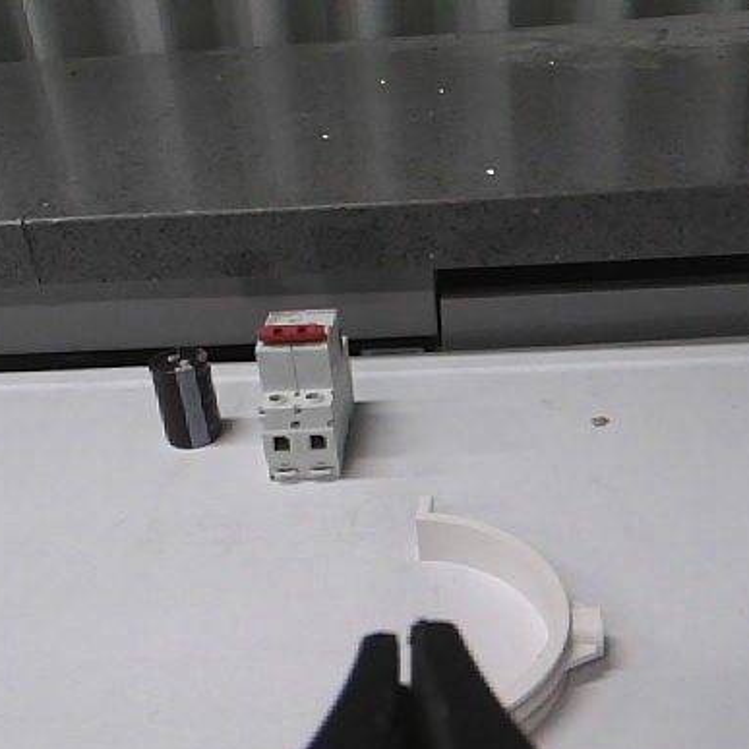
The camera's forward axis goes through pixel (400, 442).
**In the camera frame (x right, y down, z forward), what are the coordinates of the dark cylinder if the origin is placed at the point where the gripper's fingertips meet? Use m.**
-0.112, -0.053, 0.375

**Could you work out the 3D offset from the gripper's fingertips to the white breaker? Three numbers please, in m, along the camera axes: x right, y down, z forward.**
-0.048, -0.051, 0.334

